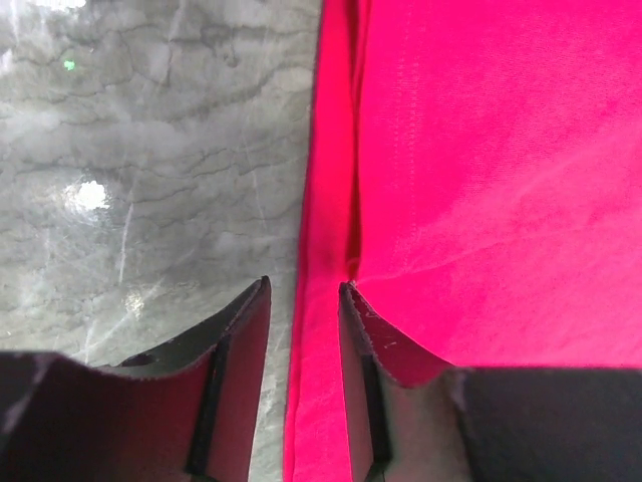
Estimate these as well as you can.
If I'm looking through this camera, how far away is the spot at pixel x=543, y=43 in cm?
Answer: 15.6 centimeters
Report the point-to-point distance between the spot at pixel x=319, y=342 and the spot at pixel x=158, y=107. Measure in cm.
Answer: 12.5 centimeters
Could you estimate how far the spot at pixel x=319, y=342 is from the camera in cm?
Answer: 19.2 centimeters
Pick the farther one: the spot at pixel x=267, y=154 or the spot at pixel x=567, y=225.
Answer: The spot at pixel x=567, y=225
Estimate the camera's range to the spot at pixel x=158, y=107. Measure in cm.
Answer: 12.0 centimeters
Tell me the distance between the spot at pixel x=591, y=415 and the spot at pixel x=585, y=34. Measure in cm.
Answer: 18.5 centimeters
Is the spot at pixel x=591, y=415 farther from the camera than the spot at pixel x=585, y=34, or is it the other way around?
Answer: The spot at pixel x=585, y=34
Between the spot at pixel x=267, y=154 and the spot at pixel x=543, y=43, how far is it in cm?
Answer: 12.0 centimeters
